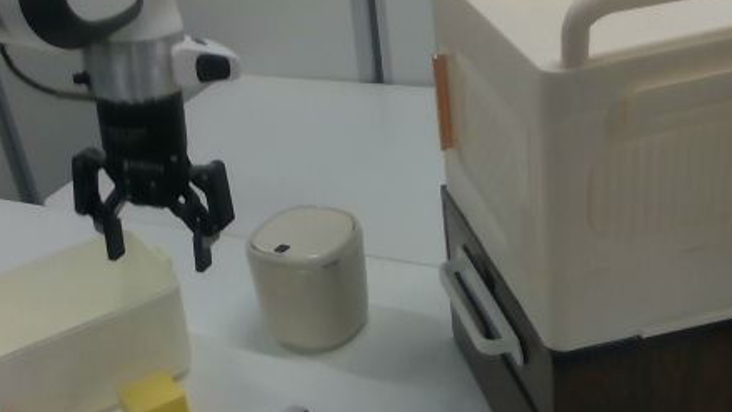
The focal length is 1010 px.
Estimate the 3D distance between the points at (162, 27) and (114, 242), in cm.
22.2
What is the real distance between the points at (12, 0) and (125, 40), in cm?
11.5
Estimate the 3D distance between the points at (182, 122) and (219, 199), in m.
0.074
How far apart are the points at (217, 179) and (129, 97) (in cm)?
10.3
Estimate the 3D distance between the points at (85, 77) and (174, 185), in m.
0.119
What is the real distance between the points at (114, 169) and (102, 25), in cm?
17.5
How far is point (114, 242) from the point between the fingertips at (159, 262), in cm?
4.7
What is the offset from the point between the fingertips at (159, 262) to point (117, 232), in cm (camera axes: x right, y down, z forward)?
-4.0, -2.9, 0.3
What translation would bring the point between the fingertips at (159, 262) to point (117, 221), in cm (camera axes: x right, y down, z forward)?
-4.0, -4.0, 0.2
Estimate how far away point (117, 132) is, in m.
0.867
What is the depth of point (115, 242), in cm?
96.3
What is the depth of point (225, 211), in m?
0.921
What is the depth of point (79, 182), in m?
0.933
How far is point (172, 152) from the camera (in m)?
0.885
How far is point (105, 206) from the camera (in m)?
0.931
